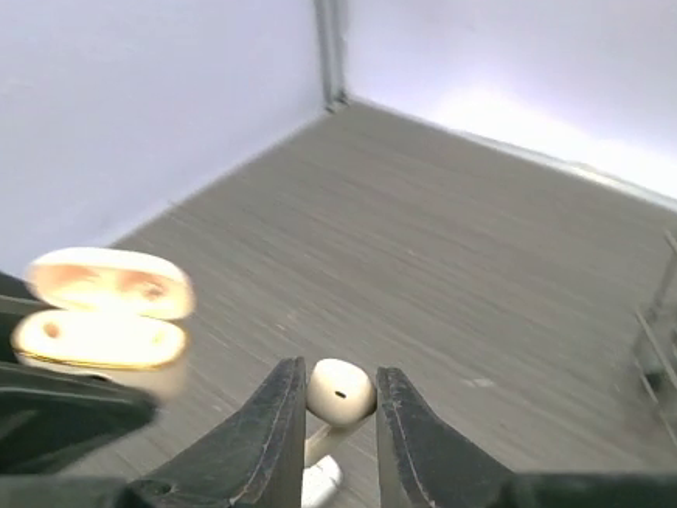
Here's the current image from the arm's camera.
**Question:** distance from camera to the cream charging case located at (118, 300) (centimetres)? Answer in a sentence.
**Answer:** The range from the camera to the cream charging case located at (118, 300) is 20.6 cm.

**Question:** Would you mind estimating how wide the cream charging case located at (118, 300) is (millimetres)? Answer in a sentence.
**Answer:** Measured across, the cream charging case located at (118, 300) comes to 53 mm.

